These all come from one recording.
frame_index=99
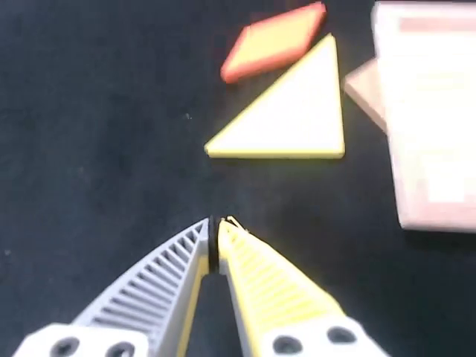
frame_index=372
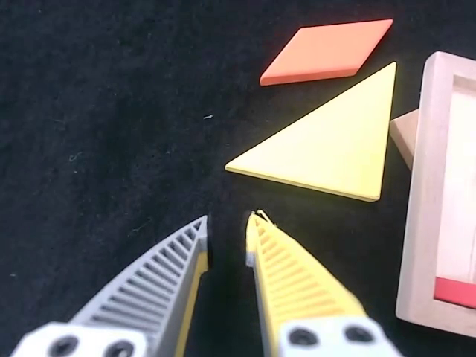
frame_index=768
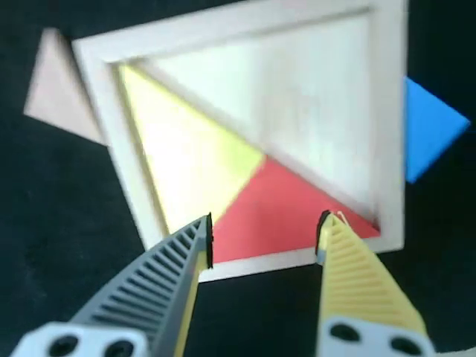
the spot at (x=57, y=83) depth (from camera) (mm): 134
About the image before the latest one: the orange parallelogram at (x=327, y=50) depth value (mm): 159
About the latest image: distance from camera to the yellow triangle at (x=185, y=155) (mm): 147
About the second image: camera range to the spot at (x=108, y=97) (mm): 152
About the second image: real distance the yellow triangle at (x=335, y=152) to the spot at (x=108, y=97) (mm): 103
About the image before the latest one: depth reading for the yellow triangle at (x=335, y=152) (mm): 147
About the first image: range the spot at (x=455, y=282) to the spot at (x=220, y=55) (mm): 160
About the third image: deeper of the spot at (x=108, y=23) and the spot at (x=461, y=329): spot at (x=461, y=329)
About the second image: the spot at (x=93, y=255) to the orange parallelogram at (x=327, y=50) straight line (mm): 138
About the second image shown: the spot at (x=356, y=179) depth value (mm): 144
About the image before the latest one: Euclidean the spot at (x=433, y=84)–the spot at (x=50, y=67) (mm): 172
